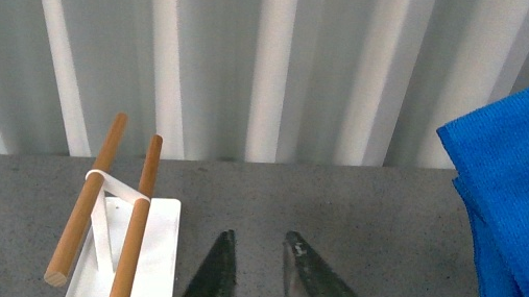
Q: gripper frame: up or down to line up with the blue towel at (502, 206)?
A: down
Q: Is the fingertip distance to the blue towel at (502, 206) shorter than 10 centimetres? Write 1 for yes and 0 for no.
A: 0
